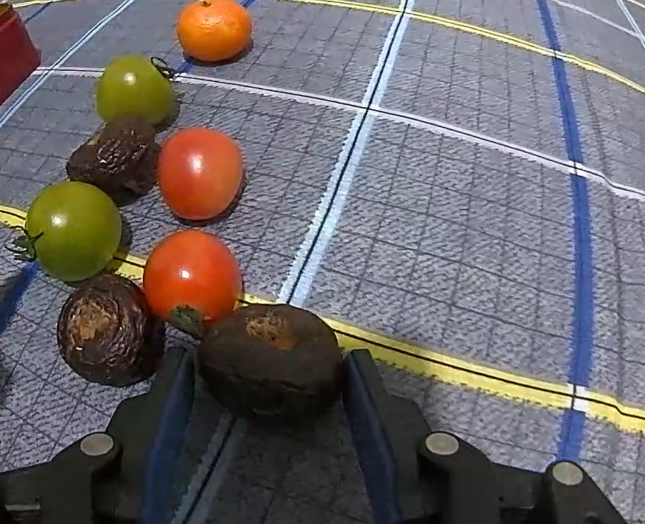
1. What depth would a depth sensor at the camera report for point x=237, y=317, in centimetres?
11.6cm.
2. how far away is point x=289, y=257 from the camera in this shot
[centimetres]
15.4cm.
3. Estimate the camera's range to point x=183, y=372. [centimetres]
10.4cm.
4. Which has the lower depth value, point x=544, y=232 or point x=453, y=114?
Point x=544, y=232.
